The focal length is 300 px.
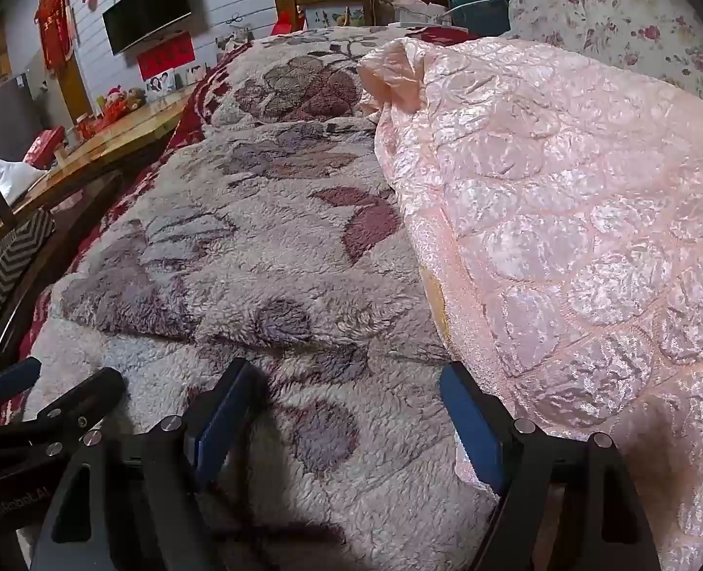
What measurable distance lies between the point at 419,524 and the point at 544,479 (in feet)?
0.160

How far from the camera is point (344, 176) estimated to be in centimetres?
21.6

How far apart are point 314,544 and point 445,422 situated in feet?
0.212

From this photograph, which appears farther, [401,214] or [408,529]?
[401,214]

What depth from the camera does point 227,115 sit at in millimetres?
354

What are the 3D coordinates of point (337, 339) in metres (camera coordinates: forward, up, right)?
(0.117, -0.021, -0.005)

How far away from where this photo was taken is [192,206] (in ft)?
0.648

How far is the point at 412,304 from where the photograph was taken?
12.6 cm

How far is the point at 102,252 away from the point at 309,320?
0.653 feet

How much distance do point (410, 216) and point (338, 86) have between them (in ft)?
0.935

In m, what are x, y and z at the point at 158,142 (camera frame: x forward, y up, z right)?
(0.430, 0.272, -0.360)

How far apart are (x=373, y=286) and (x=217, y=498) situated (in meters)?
0.108

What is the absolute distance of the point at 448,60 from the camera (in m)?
0.137

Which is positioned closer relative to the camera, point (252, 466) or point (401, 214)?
point (252, 466)

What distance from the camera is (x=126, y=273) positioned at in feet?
0.457

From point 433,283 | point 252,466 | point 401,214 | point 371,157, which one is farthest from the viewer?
point 371,157

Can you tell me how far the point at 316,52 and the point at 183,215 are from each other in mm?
334

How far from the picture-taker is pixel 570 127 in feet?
0.381

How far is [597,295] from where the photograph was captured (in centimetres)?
7.0

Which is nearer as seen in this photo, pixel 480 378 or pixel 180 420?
pixel 180 420

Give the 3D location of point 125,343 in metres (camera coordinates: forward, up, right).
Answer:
(0.118, -0.029, -0.114)

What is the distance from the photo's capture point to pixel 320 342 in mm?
116

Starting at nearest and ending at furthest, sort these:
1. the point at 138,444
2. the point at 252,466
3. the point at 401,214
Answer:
the point at 138,444 → the point at 252,466 → the point at 401,214
